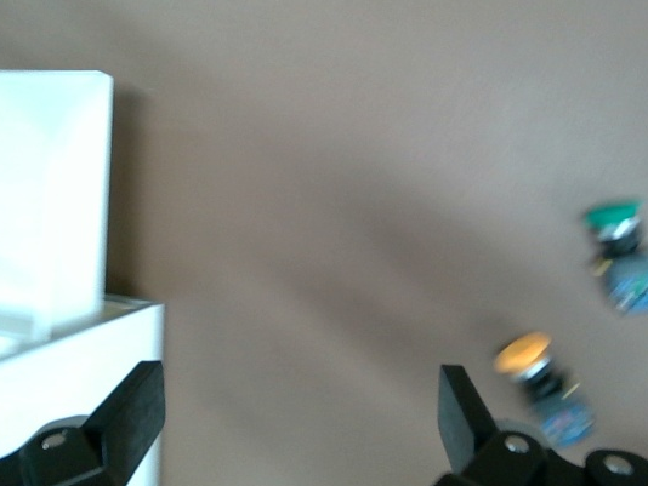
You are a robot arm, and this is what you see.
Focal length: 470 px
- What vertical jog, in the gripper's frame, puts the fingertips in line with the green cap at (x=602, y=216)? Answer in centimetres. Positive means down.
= -2.9
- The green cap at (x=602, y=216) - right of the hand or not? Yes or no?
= yes
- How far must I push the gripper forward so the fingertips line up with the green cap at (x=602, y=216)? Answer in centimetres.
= 19.6
